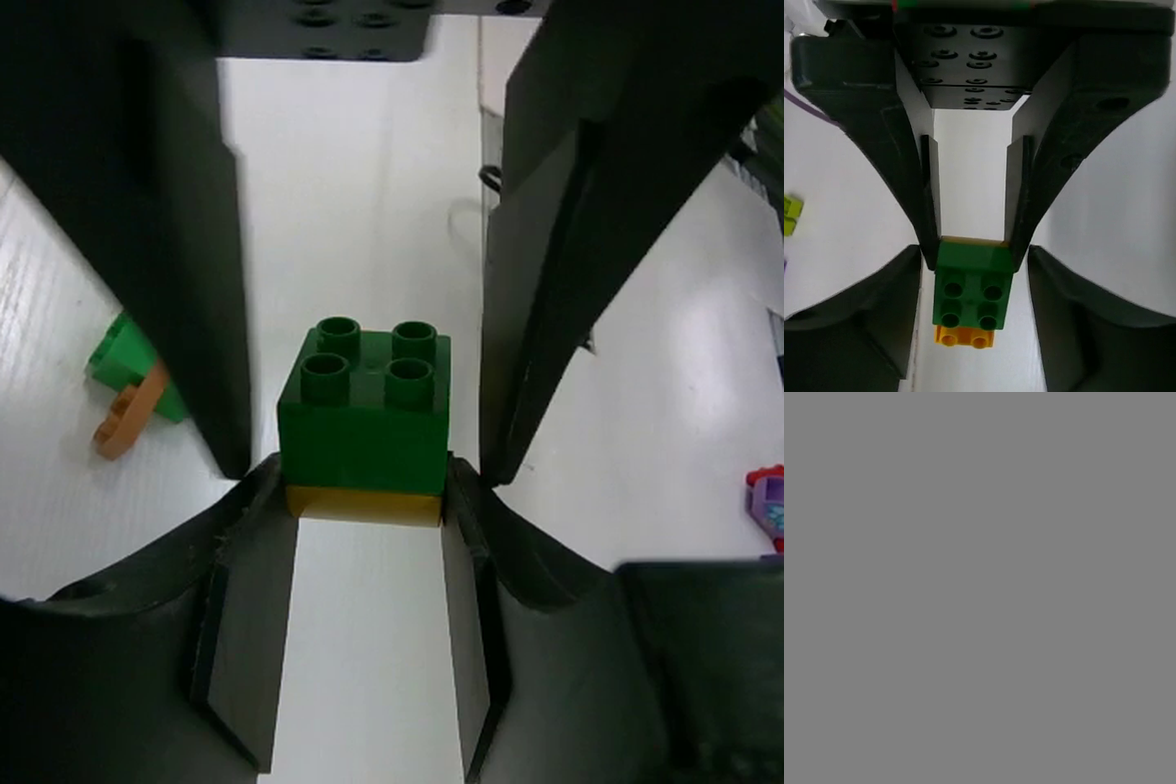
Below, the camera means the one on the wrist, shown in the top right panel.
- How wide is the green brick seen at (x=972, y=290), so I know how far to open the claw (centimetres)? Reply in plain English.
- The true width of the green brick seen at (x=972, y=290) is 3.1 centimetres.
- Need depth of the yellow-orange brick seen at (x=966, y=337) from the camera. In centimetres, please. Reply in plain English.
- From the viewpoint of this photo, the yellow-orange brick seen at (x=966, y=337) is 16.3 centimetres away.
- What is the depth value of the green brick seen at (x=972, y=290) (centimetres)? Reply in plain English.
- In camera coordinates, the green brick seen at (x=972, y=290) has a depth of 13.6 centimetres.
